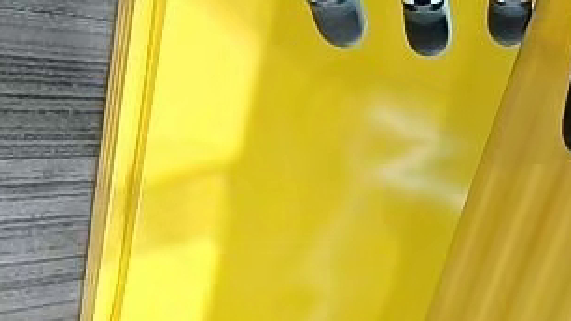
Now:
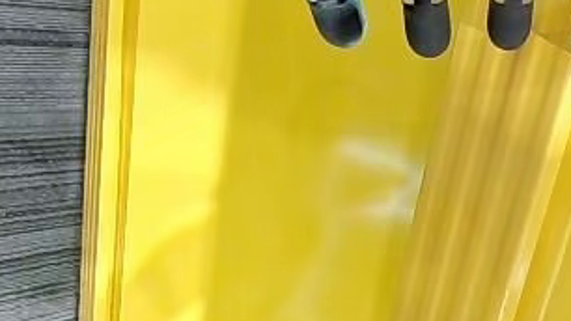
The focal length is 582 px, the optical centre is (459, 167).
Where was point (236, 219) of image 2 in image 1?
[261, 162]
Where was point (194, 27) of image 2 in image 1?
out of view
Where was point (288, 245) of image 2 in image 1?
[313, 198]
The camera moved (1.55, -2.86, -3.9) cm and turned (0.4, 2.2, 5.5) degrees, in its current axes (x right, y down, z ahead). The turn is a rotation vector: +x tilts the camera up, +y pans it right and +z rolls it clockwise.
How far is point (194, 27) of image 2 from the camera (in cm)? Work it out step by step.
Same point in image 1: out of view, so can't triangulate
Estimated depth ≈ 41.9 cm
